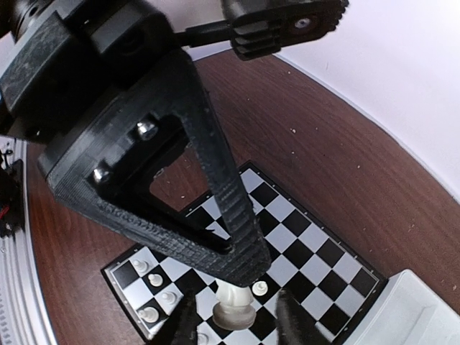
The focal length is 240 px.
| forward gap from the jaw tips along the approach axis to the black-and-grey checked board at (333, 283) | 13 cm |
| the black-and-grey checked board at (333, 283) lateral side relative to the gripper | Right |
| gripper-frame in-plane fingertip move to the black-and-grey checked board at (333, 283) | Right 12 cm, down 15 cm |
